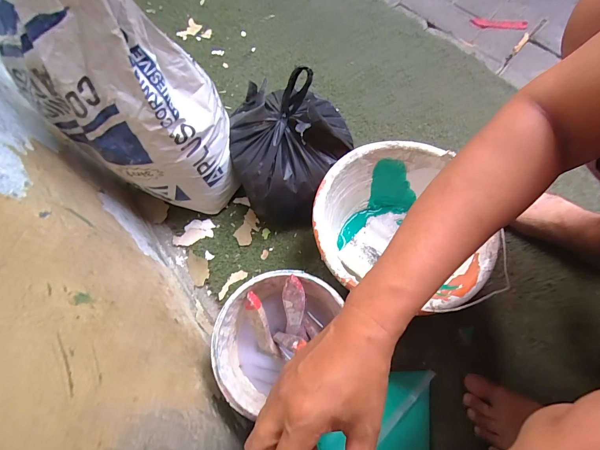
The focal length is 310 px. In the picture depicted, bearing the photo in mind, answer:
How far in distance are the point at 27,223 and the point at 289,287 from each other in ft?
0.85

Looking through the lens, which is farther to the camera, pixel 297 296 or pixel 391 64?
pixel 391 64

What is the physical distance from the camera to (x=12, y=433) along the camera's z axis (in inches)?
5.95

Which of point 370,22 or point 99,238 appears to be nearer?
point 99,238

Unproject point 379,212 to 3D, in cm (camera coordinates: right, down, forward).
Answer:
(14.7, -2.3, 58.3)

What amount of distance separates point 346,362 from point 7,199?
0.30m

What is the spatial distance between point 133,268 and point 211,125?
220 millimetres

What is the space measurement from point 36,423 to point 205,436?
19.0 cm

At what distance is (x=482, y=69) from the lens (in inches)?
29.20

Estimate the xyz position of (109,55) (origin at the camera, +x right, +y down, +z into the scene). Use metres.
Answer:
(-0.188, -0.168, 0.311)

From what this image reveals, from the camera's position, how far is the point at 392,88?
704 millimetres

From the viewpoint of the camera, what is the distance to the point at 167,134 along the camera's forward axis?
38.4cm

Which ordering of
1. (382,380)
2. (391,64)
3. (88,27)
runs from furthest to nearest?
(391,64)
(88,27)
(382,380)

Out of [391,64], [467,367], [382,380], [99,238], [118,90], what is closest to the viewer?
[382,380]

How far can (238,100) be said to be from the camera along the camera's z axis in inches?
28.16

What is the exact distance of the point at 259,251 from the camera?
0.57 m

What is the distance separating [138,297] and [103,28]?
282 millimetres

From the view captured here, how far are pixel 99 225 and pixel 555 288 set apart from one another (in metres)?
0.71

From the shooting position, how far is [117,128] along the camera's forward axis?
37.0 centimetres

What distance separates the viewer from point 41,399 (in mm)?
176

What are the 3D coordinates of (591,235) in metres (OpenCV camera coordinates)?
(0.468, 0.017, 0.504)

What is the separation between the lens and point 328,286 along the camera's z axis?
387 mm
